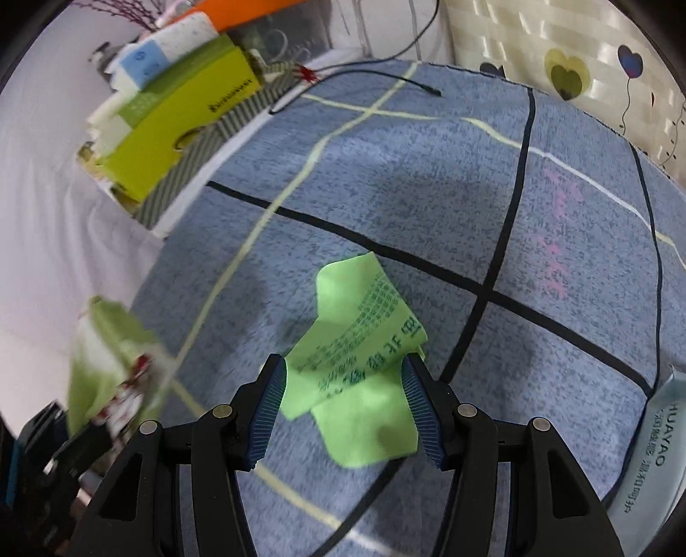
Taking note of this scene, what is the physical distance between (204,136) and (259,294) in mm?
238

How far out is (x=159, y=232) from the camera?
25.2cm

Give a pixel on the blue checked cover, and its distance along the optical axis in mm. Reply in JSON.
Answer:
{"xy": [385, 193], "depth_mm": 175}

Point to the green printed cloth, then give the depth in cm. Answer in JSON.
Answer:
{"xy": [357, 343], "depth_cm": 13.8}

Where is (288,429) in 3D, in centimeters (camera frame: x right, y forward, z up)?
(-3.1, 13.5, -7.9)

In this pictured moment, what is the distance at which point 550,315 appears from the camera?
117 millimetres

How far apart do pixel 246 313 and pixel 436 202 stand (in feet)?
0.48

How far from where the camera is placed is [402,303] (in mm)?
132

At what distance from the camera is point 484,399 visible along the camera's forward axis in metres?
0.12

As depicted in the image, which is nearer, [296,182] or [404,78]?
[296,182]

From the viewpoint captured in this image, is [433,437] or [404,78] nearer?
[433,437]

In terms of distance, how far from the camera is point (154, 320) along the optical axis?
7.51 inches

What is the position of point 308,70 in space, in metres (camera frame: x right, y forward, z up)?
(-0.052, 0.300, 0.344)

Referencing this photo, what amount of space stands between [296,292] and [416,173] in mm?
121

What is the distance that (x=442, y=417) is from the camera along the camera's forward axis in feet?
0.24

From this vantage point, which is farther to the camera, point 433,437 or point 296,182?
point 296,182

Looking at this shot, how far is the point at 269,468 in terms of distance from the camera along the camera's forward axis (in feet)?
0.42

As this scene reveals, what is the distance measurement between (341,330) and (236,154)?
0.733 ft

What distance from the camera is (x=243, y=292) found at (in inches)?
6.89
